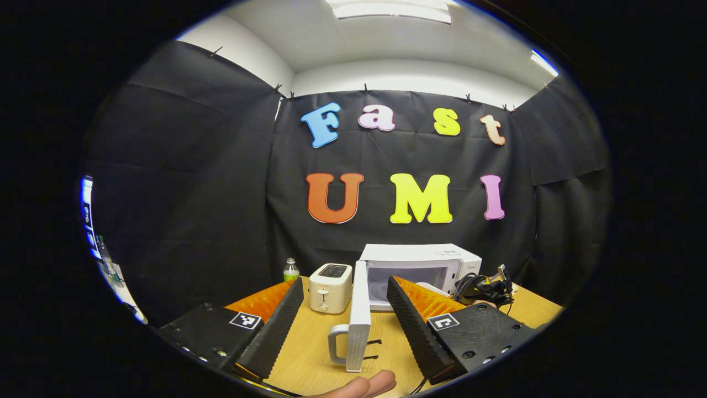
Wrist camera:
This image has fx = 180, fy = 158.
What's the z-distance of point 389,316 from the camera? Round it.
45 centimetres
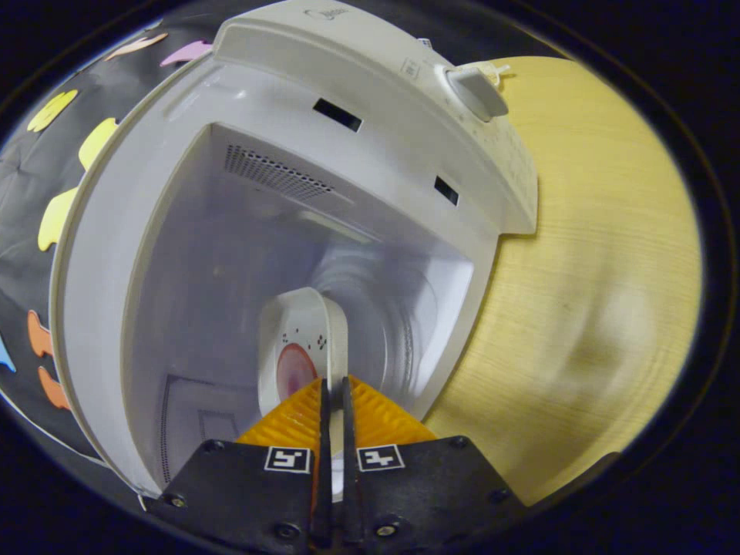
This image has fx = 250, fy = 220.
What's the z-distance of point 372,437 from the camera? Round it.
8 centimetres
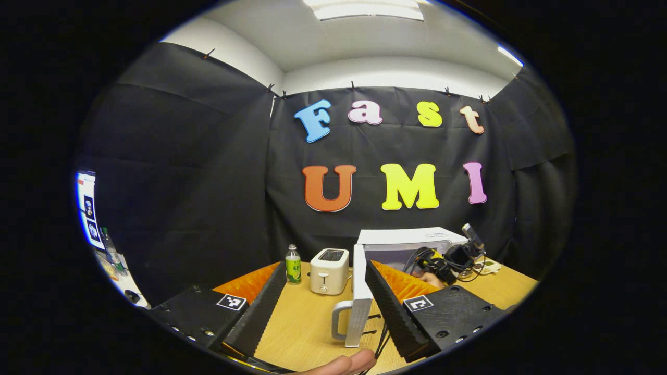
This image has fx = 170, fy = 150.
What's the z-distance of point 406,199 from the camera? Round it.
83 centimetres
